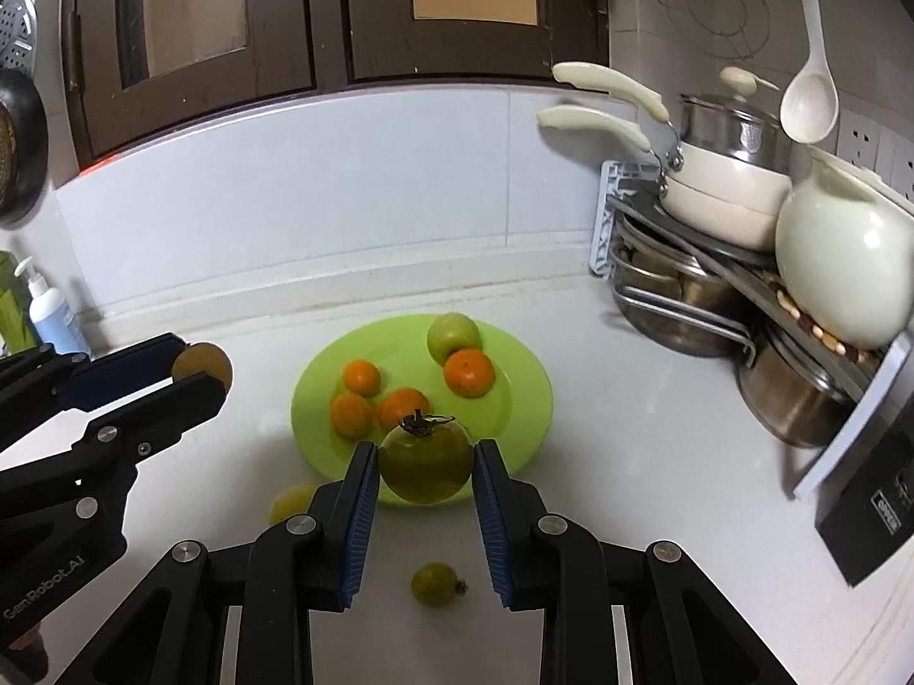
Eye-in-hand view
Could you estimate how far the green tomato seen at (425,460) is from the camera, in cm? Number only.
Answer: 11.0
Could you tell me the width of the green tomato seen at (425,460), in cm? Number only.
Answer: 2.9
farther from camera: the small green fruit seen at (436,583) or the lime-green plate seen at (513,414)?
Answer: lime-green plate
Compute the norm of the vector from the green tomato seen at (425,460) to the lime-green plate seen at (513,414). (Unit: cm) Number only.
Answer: 21.7
